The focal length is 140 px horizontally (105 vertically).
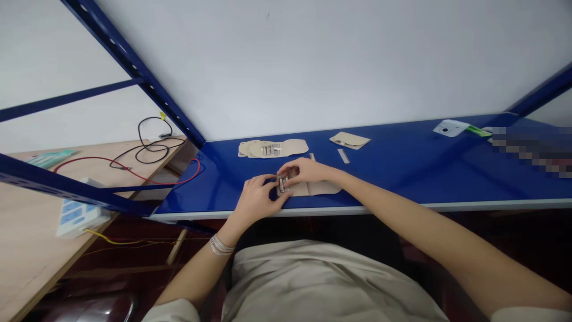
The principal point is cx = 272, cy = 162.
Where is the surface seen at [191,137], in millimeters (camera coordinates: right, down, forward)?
(-321, -132, 562)

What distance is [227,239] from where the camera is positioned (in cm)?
26.6

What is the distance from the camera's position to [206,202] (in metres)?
0.555

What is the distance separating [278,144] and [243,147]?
0.408 ft

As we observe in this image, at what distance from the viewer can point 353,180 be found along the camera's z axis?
0.913 ft

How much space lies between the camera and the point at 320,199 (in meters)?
0.319

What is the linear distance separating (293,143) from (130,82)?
50.0 centimetres

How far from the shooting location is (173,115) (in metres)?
0.488

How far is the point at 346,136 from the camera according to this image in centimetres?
46.3

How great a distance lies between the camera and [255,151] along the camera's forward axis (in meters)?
0.469

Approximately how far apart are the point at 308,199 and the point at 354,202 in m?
0.098

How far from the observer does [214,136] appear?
0.604 meters

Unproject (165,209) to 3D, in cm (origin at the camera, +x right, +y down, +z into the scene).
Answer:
(-32.2, 18.9, 42.7)

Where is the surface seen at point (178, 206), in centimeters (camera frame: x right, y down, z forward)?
(-30.2, 18.9, 45.6)

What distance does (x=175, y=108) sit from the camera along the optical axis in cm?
47.5
